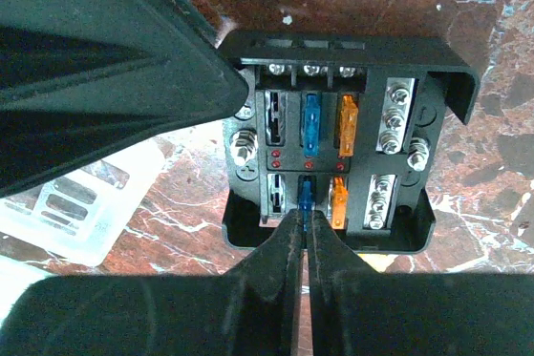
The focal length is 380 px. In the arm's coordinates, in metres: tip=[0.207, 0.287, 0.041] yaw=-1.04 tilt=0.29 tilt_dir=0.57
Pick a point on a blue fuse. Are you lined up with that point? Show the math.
Blue fuse: pixel (304, 193)
Where the gripper would land: (294, 204)
Offset right in the image: about 0.004 m
Offset up in the image: about 0.006 m
Image right, in the arm's axes = (cos(yaw), sin(yaw)) = (cos(-1.04), sin(-1.04)) = (0.506, -0.862)
Image up, in the arm's axes = (-sin(yaw), cos(yaw)) = (0.862, 0.506)
Move = offset right * image right + offset up * image up = 0.004 * (0.506, -0.862) + 0.006 * (0.862, 0.506) = (0.007, 0.000) m
Goal = tip + move = (0.207, 0.287) + (0.007, 0.000) = (0.214, 0.287) m
Length of the move = sqrt(0.007^2 + 0.000^2) = 0.007 m
Lined up (within 0.02 m)? 0.007 < 0.02, so yes
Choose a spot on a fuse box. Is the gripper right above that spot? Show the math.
Fuse box: pixel (339, 152)
Where the gripper would land: (294, 204)
Offset right in the image: about 0.017 m
Offset up in the image: about 0.028 m
Image right, in the arm's axes = (cos(yaw), sin(yaw)) = (cos(-1.04), sin(-1.04)) = (0.506, -0.862)
Image up, in the arm's axes = (-sin(yaw), cos(yaw)) = (0.862, 0.506)
Move = offset right * image right + offset up * image up = 0.017 * (0.506, -0.862) + 0.028 * (0.862, 0.506) = (0.033, 0.000) m
Goal = tip + move = (0.207, 0.287) + (0.033, 0.000) = (0.240, 0.287) m
Length of the move = sqrt(0.033^2 + 0.000^2) = 0.033 m
Lined up (within 0.02 m)? 0.033 >= 0.02, so no
